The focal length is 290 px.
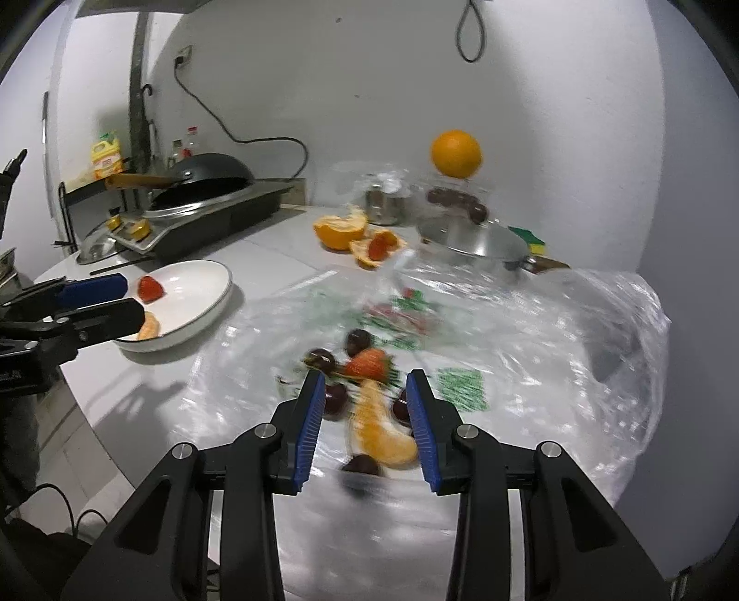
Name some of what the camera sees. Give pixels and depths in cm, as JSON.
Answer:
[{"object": "orange segment", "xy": [381, 432], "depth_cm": 17.1}, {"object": "plastic bag", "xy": [531, 323], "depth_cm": 21.0}]

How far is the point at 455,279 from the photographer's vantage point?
9.78 inches

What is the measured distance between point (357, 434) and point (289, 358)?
0.296ft

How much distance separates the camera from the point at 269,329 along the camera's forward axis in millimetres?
227

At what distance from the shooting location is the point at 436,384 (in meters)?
0.237

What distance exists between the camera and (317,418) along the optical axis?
0.097 metres

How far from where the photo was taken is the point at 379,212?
1.876 ft

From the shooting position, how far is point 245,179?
62.6cm

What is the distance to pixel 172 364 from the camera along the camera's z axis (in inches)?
9.38

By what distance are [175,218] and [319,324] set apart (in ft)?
1.228

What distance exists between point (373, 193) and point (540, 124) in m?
0.410

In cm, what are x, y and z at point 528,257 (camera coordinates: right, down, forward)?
(21.2, -5.9, 32.4)

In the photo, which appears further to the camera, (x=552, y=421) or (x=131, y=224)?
(x=131, y=224)

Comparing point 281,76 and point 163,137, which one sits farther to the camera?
point 163,137

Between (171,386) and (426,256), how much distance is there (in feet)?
0.900

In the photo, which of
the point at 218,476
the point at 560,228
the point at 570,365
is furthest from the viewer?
the point at 560,228

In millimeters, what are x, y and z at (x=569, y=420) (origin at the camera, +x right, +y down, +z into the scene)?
(155, 89, 162)

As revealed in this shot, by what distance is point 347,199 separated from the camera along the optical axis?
709 mm
